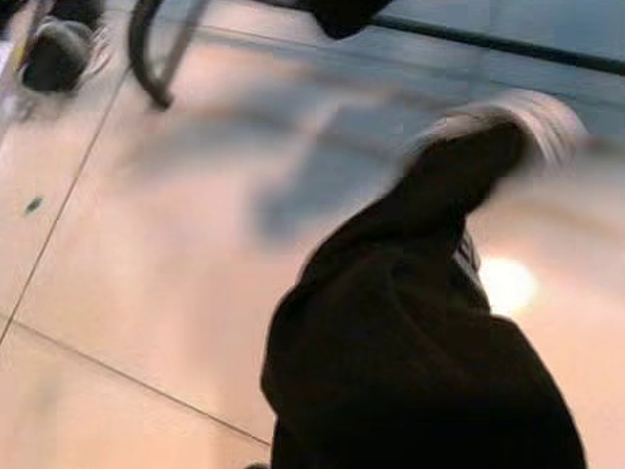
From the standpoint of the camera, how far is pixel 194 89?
874 millimetres

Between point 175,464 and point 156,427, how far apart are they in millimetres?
58

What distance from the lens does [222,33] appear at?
0.890 meters

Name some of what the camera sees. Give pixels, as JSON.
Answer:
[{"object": "black garment", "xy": [425, 379]}]

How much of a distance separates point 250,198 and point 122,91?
0.317 meters

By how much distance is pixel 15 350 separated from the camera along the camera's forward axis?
83.9 cm

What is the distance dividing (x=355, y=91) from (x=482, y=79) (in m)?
0.178

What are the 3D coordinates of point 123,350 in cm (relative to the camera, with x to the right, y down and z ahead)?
(-27.1, 16.6, 78.0)

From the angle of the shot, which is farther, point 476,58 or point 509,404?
point 476,58

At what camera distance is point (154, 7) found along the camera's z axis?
77.2 centimetres

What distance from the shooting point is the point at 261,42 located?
34.02 inches

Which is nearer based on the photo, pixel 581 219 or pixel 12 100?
pixel 581 219

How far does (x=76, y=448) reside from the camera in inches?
30.13

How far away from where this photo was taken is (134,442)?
746 millimetres

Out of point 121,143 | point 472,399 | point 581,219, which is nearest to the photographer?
point 472,399

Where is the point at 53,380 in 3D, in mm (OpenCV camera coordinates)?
(-385, 217, 807)

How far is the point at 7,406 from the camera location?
32.09 inches

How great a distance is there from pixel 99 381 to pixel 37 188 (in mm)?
345
